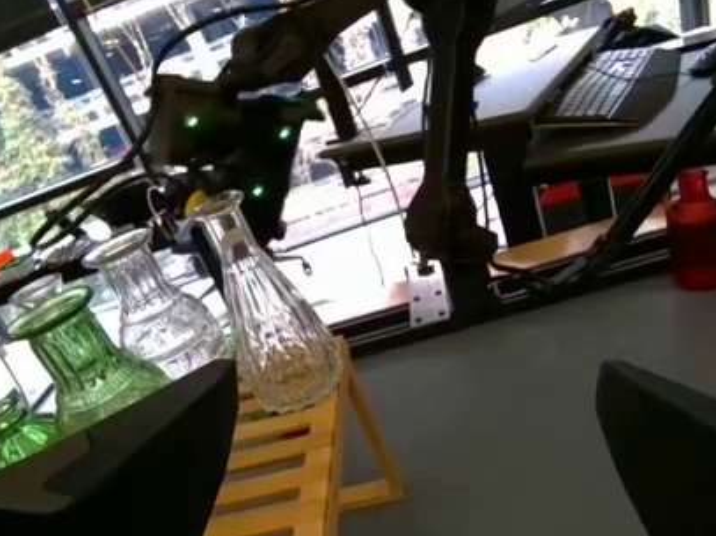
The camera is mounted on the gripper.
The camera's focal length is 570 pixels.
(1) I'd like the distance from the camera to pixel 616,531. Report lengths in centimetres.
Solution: 40.4 centimetres.
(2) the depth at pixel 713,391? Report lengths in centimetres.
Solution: 48.7 centimetres.
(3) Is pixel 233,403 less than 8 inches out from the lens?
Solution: Yes.
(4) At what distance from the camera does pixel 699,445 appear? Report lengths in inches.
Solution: 3.0 inches.
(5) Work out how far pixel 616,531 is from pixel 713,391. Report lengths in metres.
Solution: 0.170 metres.
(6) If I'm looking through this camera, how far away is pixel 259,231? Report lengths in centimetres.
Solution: 53.9 centimetres.
